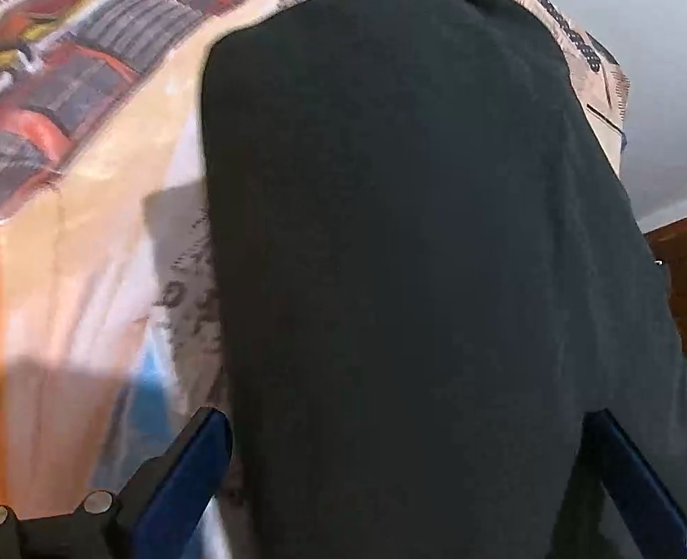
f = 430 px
Question: Report the depth value at point (148, 359). A rough figure will do.
Answer: about 144 mm

Question: please estimate depth for point (95, 94)
A rough figure will do.
Answer: about 181 mm

Question: camera to point (618, 127) distance pls
A rough figure will do.
Answer: about 560 mm

Question: Quick one: point (639, 531) or point (97, 433), which is farther out from the camera?
Answer: point (97, 433)

